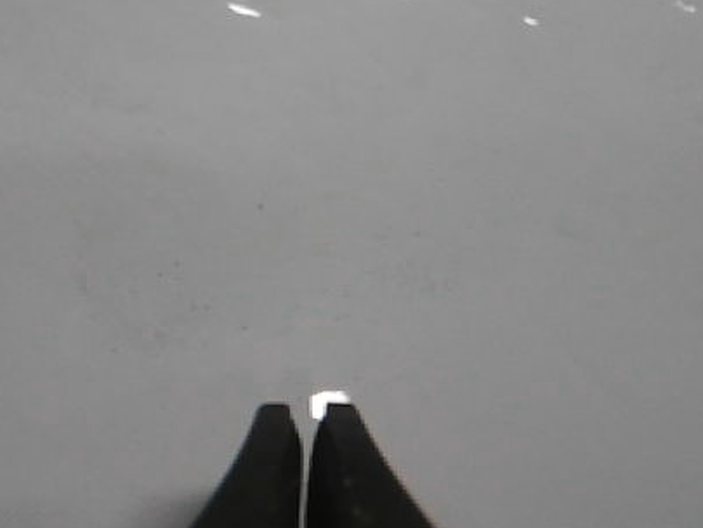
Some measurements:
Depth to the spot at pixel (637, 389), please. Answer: 162 mm
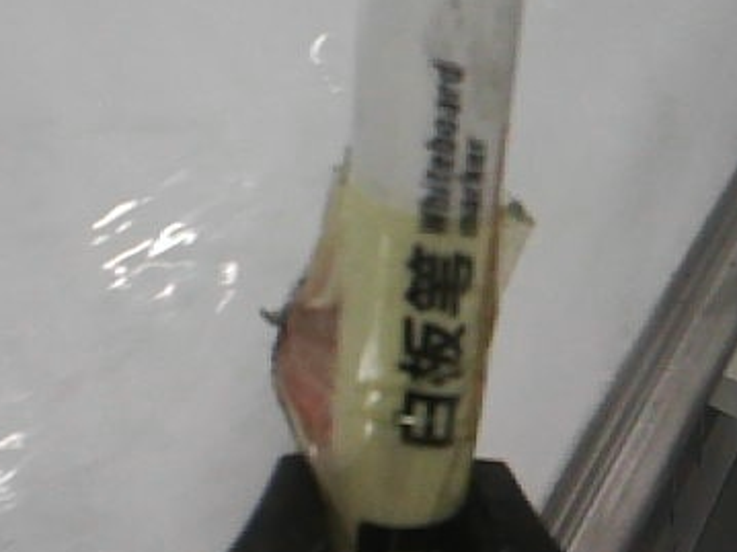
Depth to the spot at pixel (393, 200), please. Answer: 89 mm
